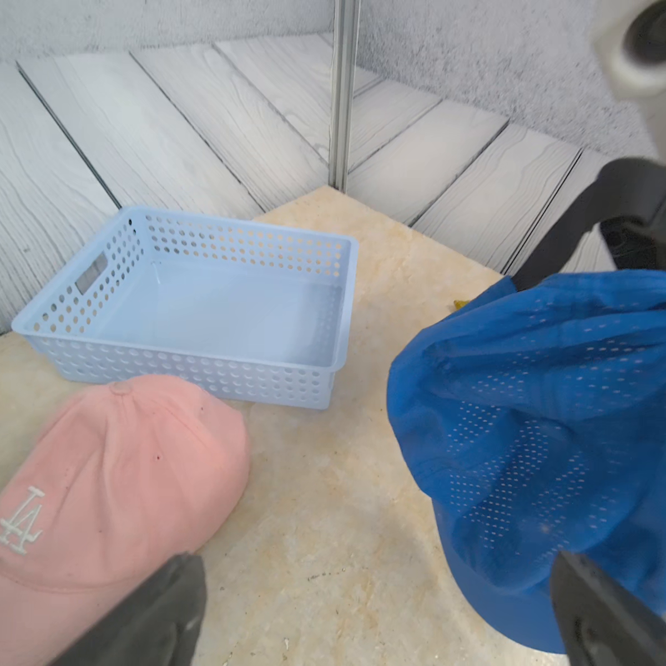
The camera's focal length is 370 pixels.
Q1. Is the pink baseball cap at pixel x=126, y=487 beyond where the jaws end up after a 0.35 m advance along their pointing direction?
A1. No.

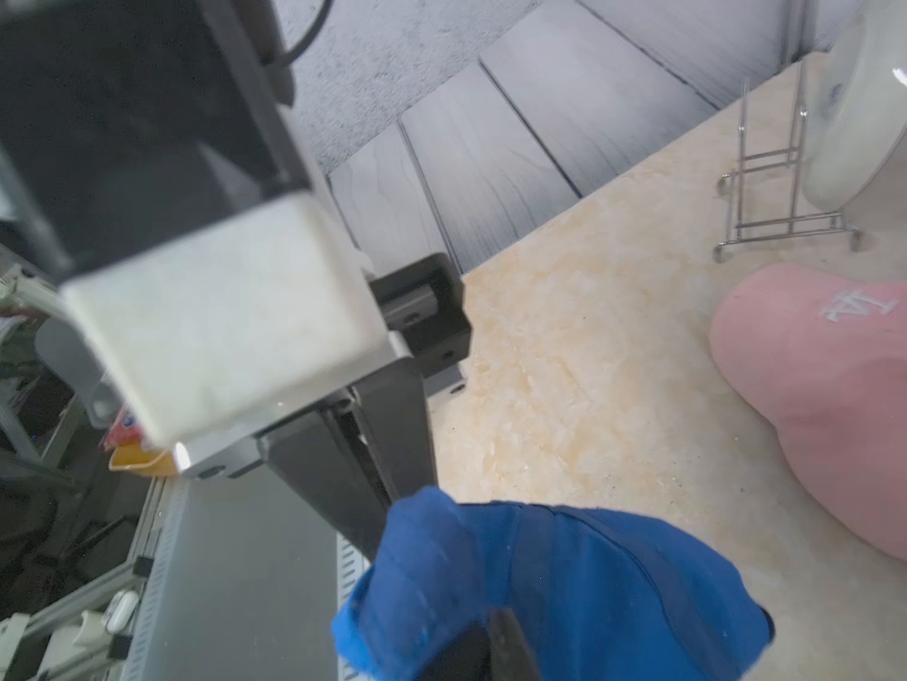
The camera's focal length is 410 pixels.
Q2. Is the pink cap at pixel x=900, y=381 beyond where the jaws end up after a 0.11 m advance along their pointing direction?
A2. Yes.

